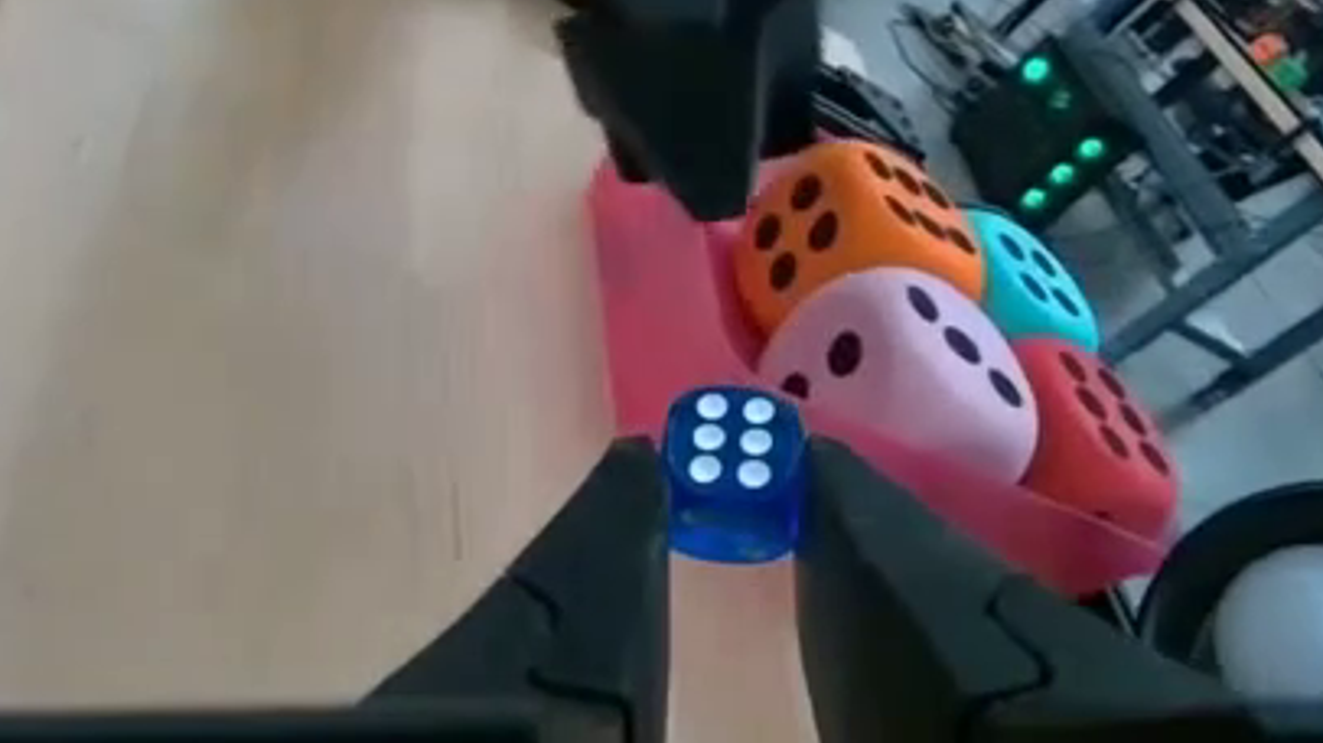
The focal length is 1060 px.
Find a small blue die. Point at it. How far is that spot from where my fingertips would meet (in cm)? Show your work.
Where the fingertips would meet: at (740, 483), depth ≈ 10.9 cm
Small blue die: at (734, 474), depth ≈ 10.1 cm
Forward = object depth - fingertip depth = 10.1 - 10.9 = -0.8 cm
Right of the fingertips ≈ -0.1 cm
Down from the fingertips ≈ -0.2 cm
Total distance = sqrt(forward^2 + right^2 + down^2) = sqrt((-0.8)^2 + (-0.1)^2 + (-0.2)^2) = 0.8 cm
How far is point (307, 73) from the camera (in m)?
0.398
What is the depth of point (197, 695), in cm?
23.3
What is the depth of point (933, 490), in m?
0.373
